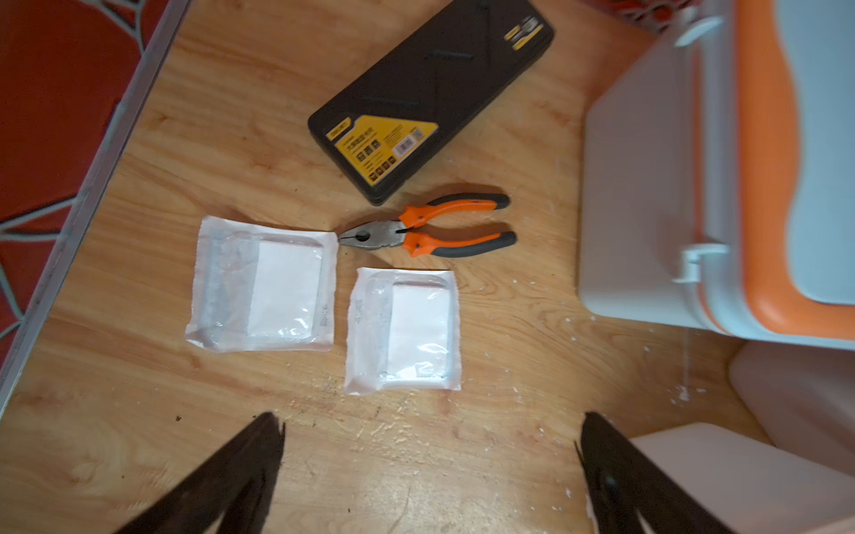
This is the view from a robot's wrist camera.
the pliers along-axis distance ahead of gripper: 18 cm.
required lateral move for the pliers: Left.
